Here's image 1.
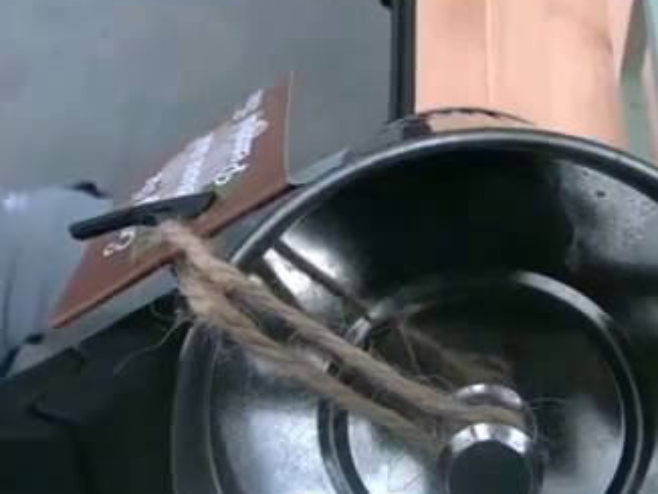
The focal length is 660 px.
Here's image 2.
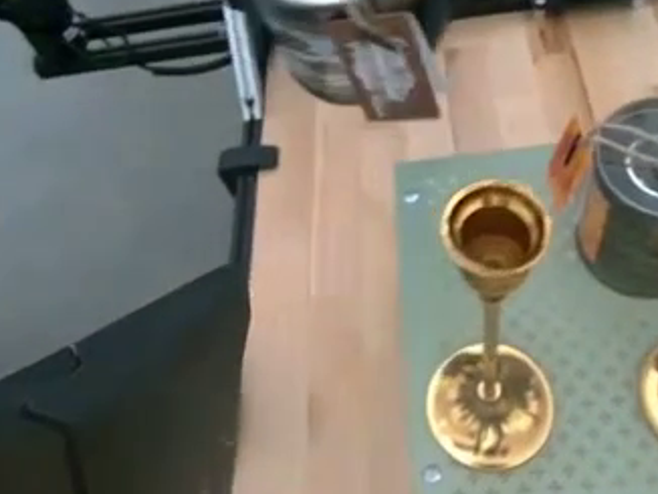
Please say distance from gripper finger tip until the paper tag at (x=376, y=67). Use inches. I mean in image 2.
roughly 7.4 in
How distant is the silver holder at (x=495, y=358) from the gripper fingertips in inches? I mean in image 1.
It measures 1.2 in.
